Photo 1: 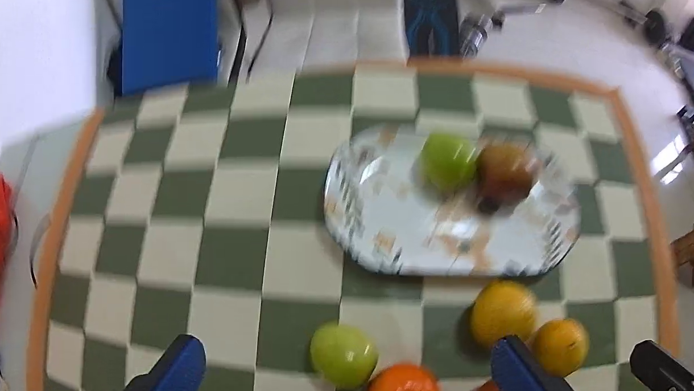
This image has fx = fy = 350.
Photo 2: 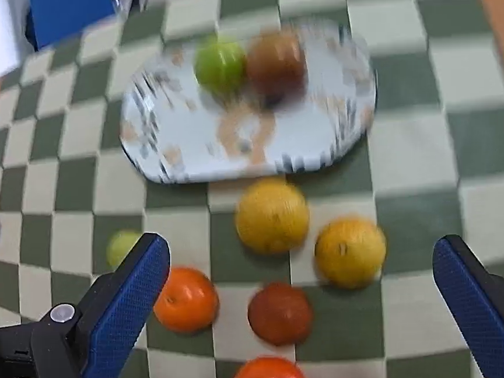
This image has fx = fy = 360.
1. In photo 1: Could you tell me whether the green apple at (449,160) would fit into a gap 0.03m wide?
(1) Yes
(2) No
(2) No
